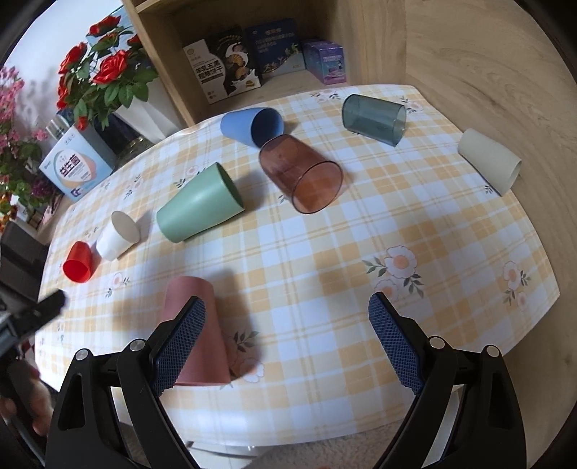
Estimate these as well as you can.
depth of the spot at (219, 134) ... 414 millimeters
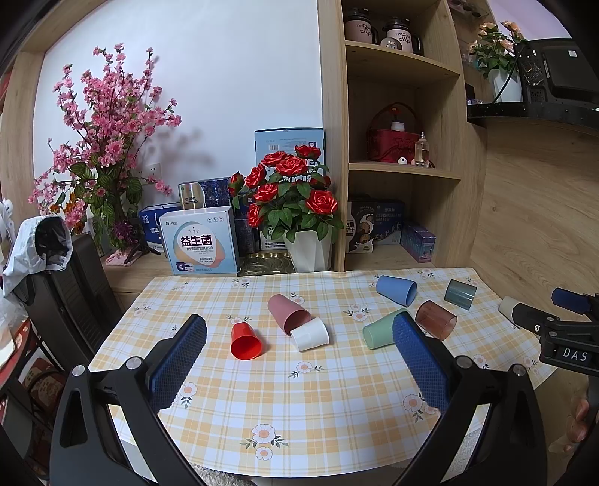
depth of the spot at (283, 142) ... 824 millimeters
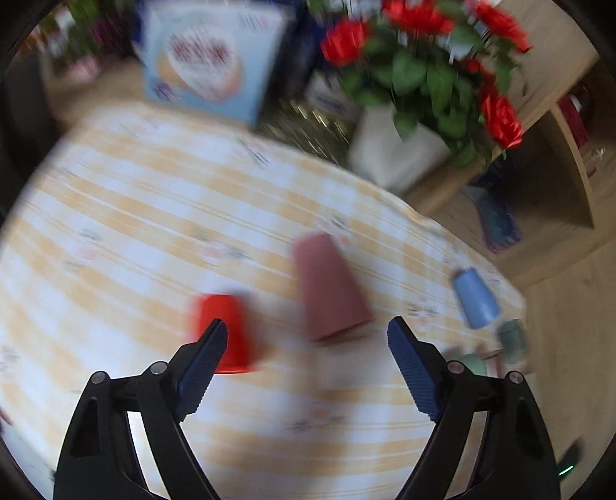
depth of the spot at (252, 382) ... 214 millimeters
